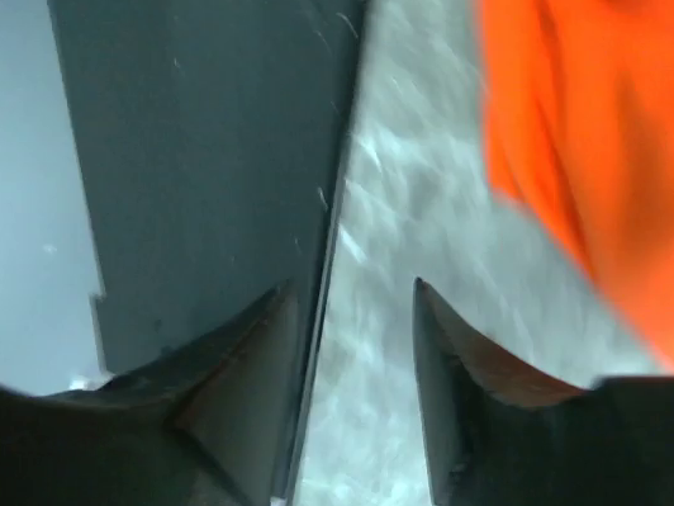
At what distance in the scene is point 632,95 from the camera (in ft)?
0.417

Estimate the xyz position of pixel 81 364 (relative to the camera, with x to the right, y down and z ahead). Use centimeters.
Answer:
(-16.1, 7.0, 32.9)

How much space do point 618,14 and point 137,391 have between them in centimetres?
14.0

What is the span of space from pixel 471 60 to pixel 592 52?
0.115 ft

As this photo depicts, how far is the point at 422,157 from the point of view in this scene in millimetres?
172

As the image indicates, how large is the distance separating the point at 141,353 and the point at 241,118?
171 mm

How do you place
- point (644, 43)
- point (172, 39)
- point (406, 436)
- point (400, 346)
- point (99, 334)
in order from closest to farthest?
point (644, 43)
point (172, 39)
point (400, 346)
point (406, 436)
point (99, 334)

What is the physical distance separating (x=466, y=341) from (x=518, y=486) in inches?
1.66

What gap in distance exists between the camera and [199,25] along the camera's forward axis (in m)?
0.171

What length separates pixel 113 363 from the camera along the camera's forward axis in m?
0.313

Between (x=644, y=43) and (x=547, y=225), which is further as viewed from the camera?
(x=547, y=225)

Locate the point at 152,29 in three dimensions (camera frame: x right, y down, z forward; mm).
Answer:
(-66, -80, 179)

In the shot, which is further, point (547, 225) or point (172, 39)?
point (172, 39)

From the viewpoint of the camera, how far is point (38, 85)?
0.218m

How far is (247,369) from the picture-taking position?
0.097 metres

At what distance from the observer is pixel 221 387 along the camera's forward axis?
0.267 ft

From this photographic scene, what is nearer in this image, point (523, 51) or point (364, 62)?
point (523, 51)

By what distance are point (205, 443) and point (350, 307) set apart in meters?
0.150

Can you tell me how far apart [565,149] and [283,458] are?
9.83 inches

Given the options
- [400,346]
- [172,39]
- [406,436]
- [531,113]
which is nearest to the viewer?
[531,113]

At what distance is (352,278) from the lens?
21.4cm

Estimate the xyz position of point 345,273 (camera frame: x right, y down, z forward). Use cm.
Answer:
(0.4, 0.8, 21.4)

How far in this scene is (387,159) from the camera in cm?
17.8
